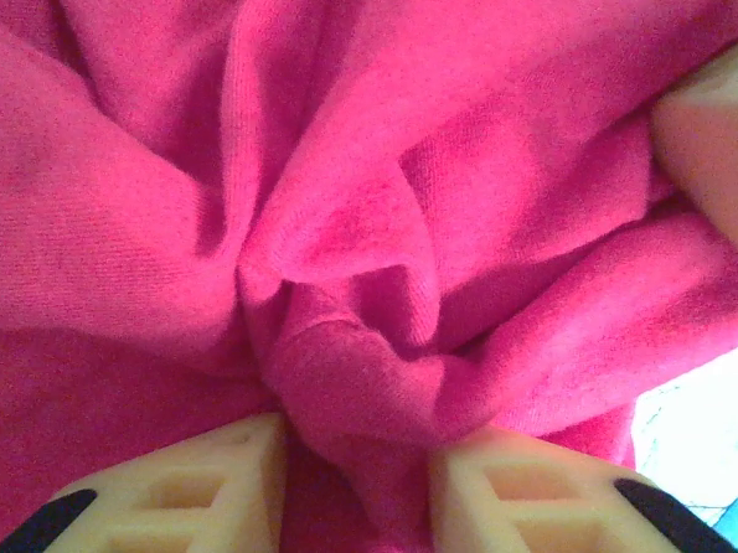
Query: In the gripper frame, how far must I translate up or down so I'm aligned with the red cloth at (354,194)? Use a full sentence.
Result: To bring the jaws onto the red cloth vertically in the wrist view, the gripper should travel 1.9 in up.
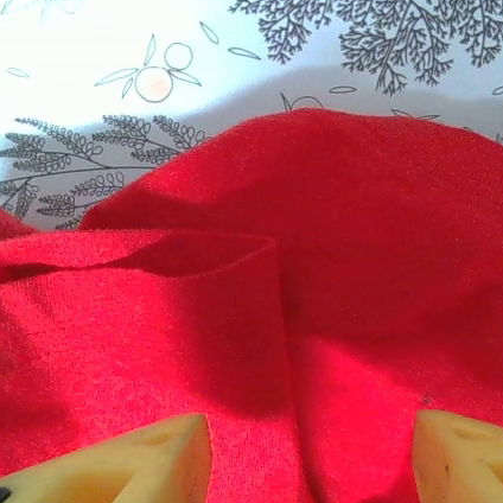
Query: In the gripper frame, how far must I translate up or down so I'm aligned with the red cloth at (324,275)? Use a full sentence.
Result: To bring the jaws onto the red cloth vertically in the wrist view, the gripper should travel 0.7 in up.
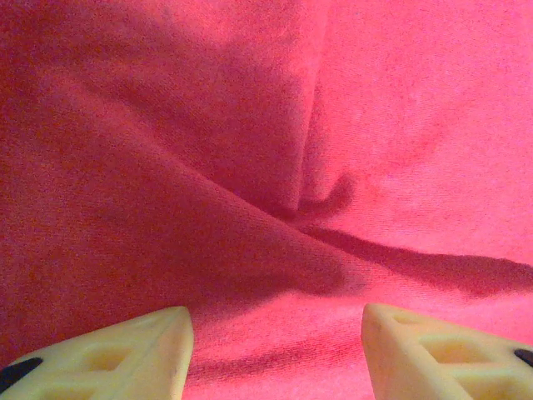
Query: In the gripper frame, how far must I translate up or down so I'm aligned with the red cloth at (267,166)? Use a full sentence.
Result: To bring the jaws onto the red cloth vertically in the wrist view, the gripper should travel 1.4 in up.
